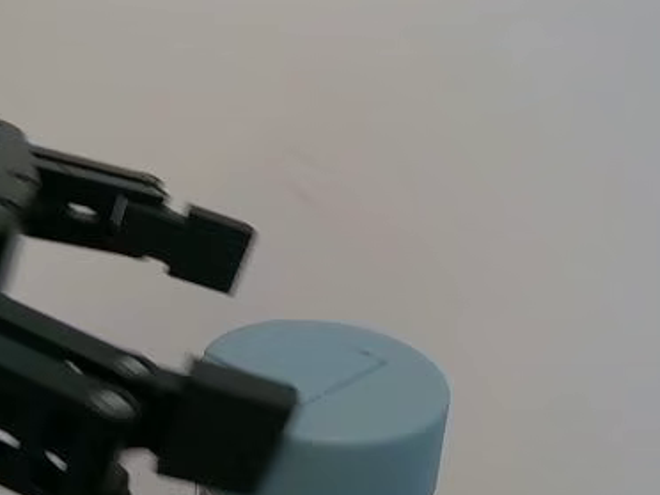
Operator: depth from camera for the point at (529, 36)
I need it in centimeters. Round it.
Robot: 47 cm
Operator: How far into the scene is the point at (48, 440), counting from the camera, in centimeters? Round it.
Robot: 10 cm
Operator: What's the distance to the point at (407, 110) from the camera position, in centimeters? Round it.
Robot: 50 cm
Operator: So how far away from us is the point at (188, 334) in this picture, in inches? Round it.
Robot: 21 in
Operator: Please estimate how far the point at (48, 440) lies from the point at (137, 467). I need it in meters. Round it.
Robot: 0.46 m
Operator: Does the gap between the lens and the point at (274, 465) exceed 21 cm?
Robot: no
